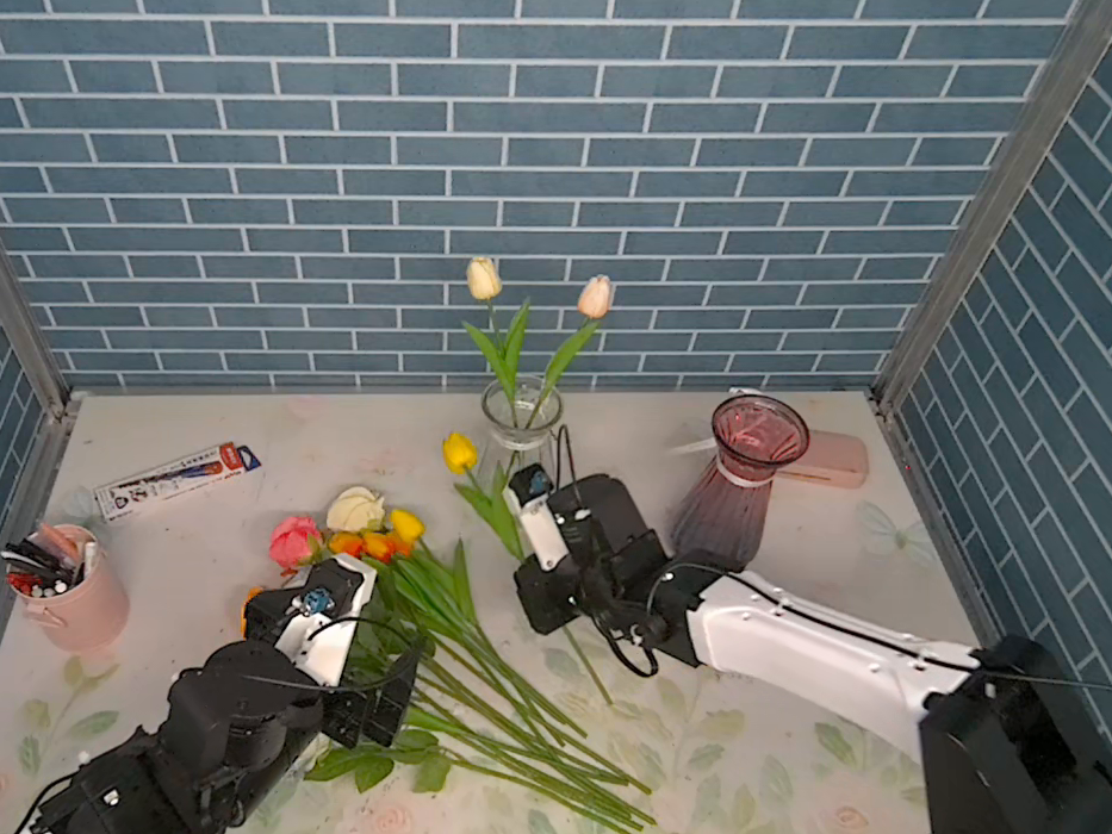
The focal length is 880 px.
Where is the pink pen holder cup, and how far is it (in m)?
(67, 583), 0.896 m
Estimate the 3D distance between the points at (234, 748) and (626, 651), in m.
0.57
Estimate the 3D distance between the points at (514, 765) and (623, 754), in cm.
11.5
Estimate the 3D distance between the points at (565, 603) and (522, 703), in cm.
20.0
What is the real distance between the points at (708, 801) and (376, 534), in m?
0.46
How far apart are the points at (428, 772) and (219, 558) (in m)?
0.37
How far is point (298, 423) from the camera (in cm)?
121.0
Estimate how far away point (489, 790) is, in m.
0.88
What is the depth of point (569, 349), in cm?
96.9
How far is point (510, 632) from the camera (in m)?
1.00
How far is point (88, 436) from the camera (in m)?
1.19
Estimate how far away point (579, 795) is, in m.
0.88
